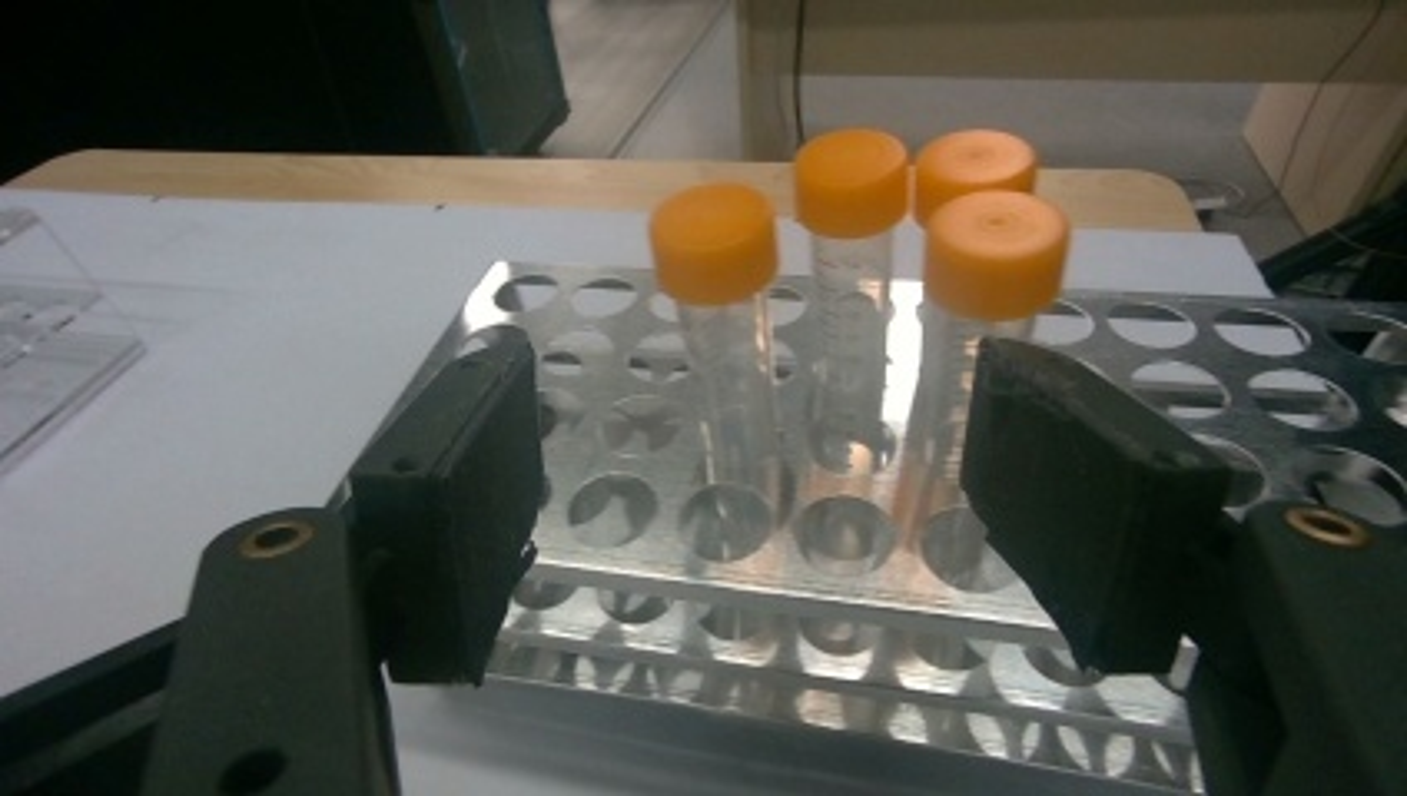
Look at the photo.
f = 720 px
Query: If the orange-capped tube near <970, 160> were slid to the perforated metal rack near <834, 611>, which way would it move in the image, down or up?
A. up B. down
Result: B.
Query: Would a finger opening of 4 cm be wide enough for the orange cap near <851, 160>?
A. Yes B. No
Result: A.
Query: If you start at the perforated metal rack near <834, 611> and move toward the orange cap near <851, 160> in the picture, do you go down or up?
A. down B. up
Result: B.
Query: For the orange-capped tube to end up horizontally centred in the image, which way sideways does it need to move?
A. left B. right
Result: A.
